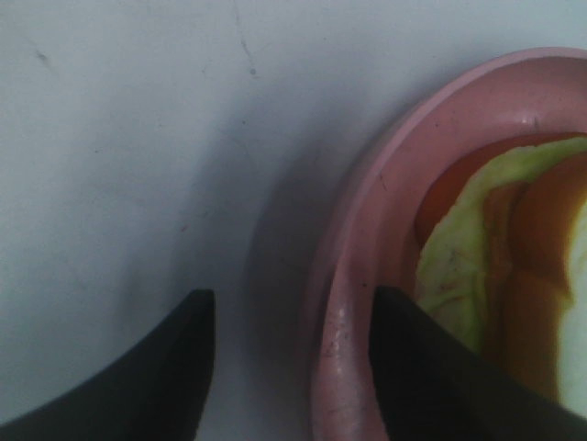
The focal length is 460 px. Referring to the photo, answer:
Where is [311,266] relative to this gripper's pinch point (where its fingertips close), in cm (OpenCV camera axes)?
(0.6, -0.9, 3.9)

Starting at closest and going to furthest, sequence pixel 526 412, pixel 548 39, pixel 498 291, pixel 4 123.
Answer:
pixel 526 412 → pixel 4 123 → pixel 498 291 → pixel 548 39

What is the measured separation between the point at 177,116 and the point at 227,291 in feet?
0.19

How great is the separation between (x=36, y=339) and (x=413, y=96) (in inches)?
5.82

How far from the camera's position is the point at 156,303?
14.1cm

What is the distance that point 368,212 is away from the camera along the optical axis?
5.86 inches

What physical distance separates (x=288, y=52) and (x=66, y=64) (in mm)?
68

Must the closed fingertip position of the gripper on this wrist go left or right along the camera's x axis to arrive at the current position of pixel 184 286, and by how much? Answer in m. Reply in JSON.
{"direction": "left", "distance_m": 0.034}

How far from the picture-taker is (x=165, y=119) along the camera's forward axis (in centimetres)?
14.0

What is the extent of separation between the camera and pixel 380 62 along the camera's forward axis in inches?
6.63

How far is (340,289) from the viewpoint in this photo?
0.15 metres

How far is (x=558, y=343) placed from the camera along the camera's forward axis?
0.13 meters

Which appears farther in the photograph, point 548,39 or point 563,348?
point 548,39

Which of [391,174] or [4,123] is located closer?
[4,123]

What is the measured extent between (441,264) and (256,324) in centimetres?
6.4

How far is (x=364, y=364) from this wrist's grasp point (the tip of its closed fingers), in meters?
0.04

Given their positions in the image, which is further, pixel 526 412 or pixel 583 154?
pixel 583 154

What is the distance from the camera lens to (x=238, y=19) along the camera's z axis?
0.15 meters

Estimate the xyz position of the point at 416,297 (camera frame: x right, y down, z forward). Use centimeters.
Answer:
(4.1, 3.1, 15.2)

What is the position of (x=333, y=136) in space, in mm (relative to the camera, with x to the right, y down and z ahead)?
(14, -24, 162)

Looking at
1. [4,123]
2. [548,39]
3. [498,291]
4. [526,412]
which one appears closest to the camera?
[526,412]

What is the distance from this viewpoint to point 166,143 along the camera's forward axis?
5.53 inches

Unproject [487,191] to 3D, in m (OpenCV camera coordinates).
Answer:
(0.062, -0.004, 0.147)

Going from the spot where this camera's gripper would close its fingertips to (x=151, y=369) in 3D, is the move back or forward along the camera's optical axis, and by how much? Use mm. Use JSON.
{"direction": "back", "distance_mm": 42}

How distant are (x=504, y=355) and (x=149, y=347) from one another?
11.1cm

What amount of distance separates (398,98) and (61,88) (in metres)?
0.11

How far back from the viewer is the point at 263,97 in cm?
15.2
